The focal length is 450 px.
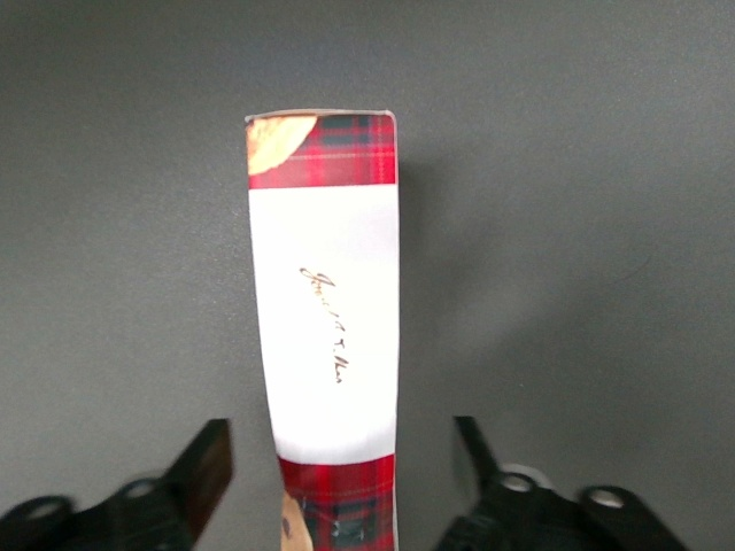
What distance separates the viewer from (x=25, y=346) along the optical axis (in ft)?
0.686

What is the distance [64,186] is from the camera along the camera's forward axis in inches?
7.78

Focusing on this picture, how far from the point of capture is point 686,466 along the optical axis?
0.197 metres

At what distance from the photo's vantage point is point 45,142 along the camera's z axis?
0.196 meters

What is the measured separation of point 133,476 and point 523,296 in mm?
201

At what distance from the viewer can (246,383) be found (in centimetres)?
20.5

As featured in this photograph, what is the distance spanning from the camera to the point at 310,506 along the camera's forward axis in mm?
134

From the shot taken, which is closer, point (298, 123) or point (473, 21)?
point (298, 123)

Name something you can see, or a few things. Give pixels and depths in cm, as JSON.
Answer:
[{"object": "red cookie box", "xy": [327, 309], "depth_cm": 12.1}]

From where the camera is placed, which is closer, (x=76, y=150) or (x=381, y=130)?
(x=381, y=130)

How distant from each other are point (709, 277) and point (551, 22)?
0.124 m

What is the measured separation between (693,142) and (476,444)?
0.154 metres

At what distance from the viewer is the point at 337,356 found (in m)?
0.123

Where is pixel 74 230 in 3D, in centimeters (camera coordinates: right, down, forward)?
(-13.4, -2.3, 20.0)

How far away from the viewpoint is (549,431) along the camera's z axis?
0.654 feet

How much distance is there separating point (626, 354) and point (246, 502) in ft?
0.614

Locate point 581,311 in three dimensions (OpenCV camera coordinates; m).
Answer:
(0.091, 0.013, 0.192)
